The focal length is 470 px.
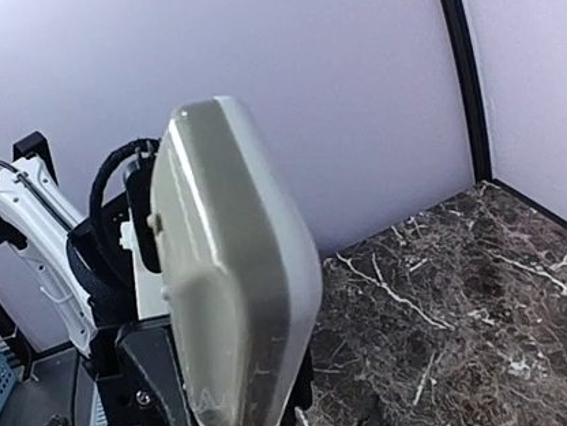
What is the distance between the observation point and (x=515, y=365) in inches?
20.83

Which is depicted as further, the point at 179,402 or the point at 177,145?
the point at 179,402

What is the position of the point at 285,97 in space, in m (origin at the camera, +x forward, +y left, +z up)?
(0.774, -0.006, 0.194)

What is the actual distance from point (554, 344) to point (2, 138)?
2.860ft

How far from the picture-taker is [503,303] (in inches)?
24.41

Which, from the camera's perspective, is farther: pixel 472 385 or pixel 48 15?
pixel 48 15

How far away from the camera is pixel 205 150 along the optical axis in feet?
0.264

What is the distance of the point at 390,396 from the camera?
1.830 feet

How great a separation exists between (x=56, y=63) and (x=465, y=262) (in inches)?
28.42

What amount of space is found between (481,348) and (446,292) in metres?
0.124

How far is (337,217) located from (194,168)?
82.1cm

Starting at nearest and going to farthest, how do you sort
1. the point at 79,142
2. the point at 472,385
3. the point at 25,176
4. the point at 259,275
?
1. the point at 259,275
2. the point at 25,176
3. the point at 472,385
4. the point at 79,142

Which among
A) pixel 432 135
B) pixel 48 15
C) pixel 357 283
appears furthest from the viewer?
pixel 432 135

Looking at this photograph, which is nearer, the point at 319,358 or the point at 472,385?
the point at 472,385

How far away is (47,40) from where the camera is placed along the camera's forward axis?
620 mm

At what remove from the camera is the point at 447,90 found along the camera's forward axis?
862 millimetres

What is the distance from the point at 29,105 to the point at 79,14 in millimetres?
167

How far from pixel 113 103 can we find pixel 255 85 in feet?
0.764

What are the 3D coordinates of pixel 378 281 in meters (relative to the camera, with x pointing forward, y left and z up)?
(0.754, -0.157, -0.112)

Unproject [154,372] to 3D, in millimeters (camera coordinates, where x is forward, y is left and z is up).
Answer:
(167, 48, -61)

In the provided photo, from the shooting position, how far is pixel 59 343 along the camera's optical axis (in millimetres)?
843

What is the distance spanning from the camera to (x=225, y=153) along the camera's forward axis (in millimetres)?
80

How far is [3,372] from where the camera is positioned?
745 mm
